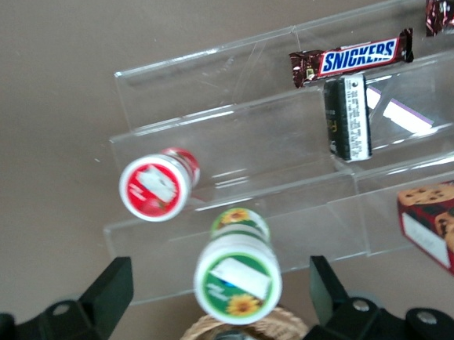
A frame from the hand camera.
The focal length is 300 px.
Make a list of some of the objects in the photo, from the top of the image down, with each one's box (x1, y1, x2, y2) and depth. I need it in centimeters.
1. snickers bar: [289, 28, 413, 88], 35.7 cm
2. black small box: [324, 74, 372, 161], 26.2 cm
3. red white round container: [119, 147, 200, 222], 24.4 cm
4. green white round container: [211, 208, 270, 242], 24.9 cm
5. green white round container: [194, 224, 282, 325], 18.6 cm

